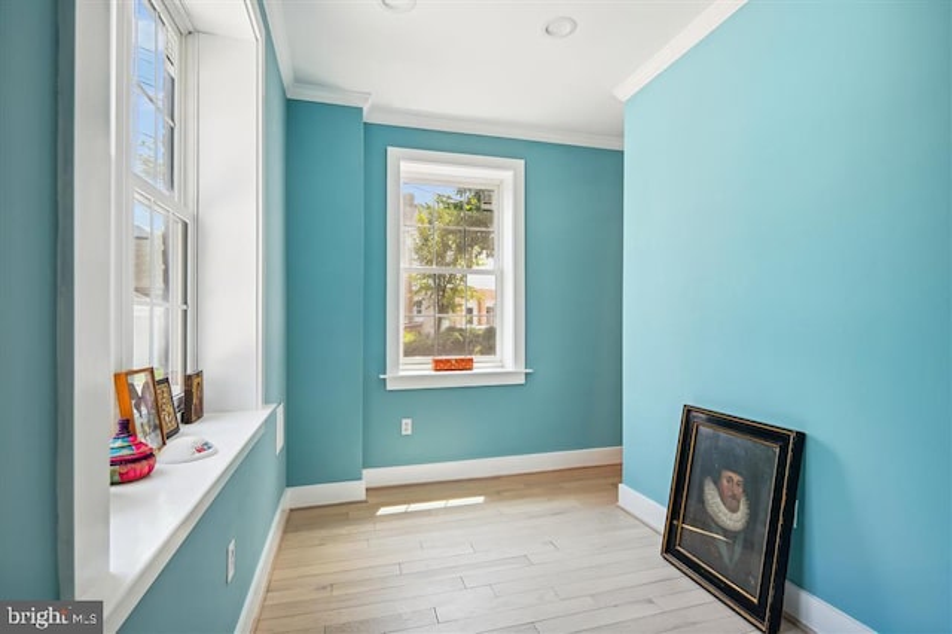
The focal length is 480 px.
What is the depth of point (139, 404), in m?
1.317
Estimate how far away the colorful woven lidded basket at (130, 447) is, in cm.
115.3
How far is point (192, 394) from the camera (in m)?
1.718
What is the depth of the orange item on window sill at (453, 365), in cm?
347.1
